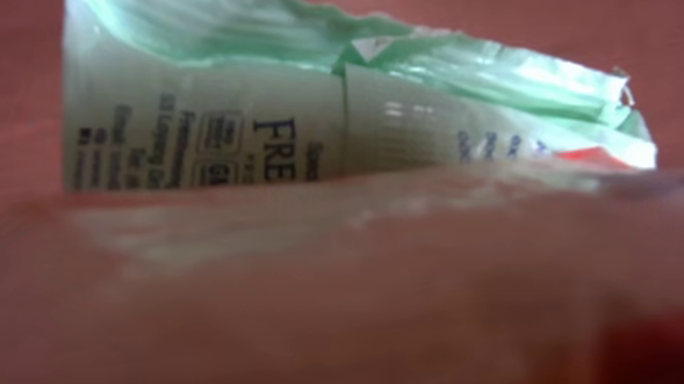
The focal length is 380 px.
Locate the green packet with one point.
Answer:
[309,108]

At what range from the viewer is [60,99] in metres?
0.334

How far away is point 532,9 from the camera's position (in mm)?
429

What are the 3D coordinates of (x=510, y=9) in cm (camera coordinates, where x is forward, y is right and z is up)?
(42.4, 18.9, 20.5)

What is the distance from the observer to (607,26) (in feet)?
1.467

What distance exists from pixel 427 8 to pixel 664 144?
328mm

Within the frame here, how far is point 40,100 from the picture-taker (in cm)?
33.0

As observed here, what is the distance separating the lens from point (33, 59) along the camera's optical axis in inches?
13.01

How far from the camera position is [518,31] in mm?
424

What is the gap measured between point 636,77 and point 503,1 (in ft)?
0.617

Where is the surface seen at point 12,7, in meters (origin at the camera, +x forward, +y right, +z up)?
(0.329, -0.298, 0.167)

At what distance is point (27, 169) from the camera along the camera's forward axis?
326mm

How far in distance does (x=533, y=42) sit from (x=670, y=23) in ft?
0.623

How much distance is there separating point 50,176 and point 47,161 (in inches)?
0.55

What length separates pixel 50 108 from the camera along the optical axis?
33.1 cm
